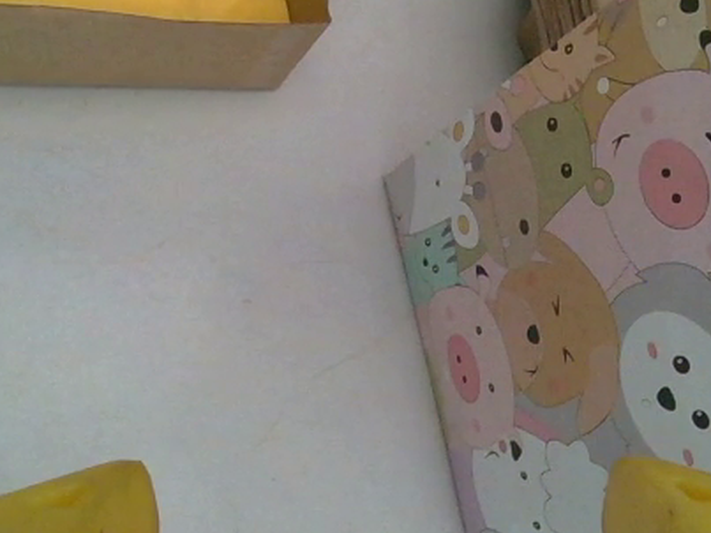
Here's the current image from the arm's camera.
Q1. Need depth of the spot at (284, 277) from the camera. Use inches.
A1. ~12.1 in.

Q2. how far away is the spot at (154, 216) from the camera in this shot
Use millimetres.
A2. ~285 mm.

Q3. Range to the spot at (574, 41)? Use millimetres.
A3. ~230 mm.

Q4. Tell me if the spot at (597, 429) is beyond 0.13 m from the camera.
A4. Yep.

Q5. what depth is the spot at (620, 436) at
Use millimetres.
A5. ~229 mm.

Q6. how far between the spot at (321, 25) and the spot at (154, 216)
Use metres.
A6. ~0.103 m.

